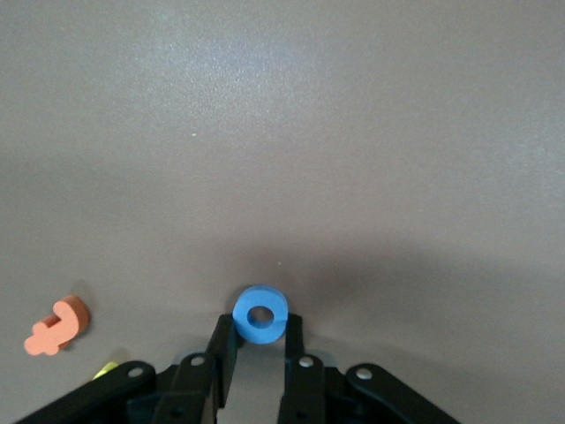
(1) The surface at <270, 42> and the surface at <34, 39>: distance? I need it in inches.
Solution: 4.1
(2) Need depth of the surface at <461, 409> from the camera. I need it in inches.
Solution: 6.3
(3) how far is the surface at <461, 409> from the surface at <449, 268> in real life
I need it in inches.
Solution: 2.7
(4) Estimate the distance from the camera to the surface at <207, 299>. I need it in inches.
Solution: 6.3
(5) How far is the surface at <366, 108> from me, looking through this camera? I need it in inches.
Solution: 5.8
(6) Give me the depth of the surface at <234, 84>. I need it in inches.
Solution: 5.8
(7) If you measured straight from the surface at <366, 108> to the surface at <207, 299> with a ruler, what would you get? I need it in inches.
Solution: 4.4
